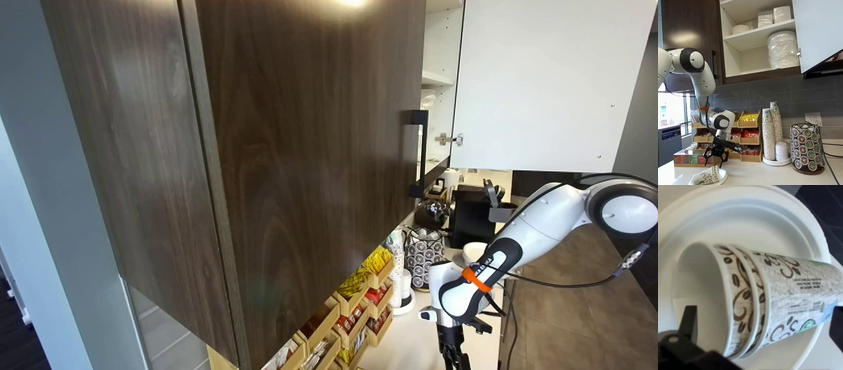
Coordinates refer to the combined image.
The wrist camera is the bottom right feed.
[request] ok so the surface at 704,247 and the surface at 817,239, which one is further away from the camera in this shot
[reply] Probably the surface at 817,239.
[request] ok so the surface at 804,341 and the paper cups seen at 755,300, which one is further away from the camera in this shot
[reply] Probably the surface at 804,341.
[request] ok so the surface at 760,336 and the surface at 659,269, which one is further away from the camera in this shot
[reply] Probably the surface at 659,269.
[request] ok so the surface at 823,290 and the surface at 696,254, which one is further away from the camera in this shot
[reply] Probably the surface at 823,290.
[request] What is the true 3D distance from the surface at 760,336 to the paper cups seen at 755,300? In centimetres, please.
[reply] Around 2.9 centimetres, point to point.
